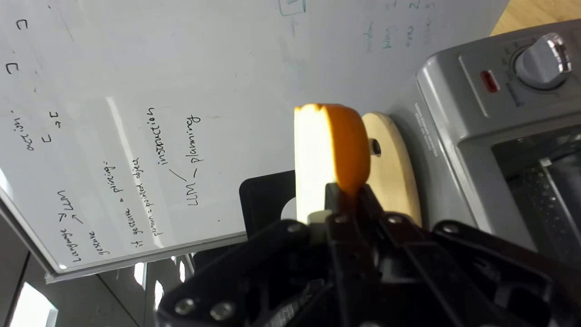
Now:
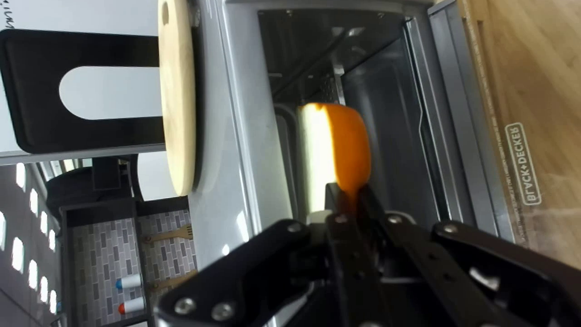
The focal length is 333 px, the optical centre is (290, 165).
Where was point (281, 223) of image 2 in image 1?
on the gripper
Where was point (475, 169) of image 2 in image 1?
out of view
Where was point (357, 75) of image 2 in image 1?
[566, 162]
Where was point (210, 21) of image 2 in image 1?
[436, 158]
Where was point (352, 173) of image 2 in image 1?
moved
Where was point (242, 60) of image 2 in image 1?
[488, 196]
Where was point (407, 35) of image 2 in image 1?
out of view
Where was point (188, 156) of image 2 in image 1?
hidden
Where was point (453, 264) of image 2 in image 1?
on the gripper
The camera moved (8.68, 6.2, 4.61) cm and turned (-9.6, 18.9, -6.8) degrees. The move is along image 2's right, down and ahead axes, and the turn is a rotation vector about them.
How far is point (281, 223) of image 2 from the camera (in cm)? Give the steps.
Match in image 1: it moves with the camera, so can't triangulate
Depth ≈ 12.2 cm
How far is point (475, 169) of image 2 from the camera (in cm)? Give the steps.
Match in image 1: out of view, so can't triangulate
Depth ≈ 26.1 cm
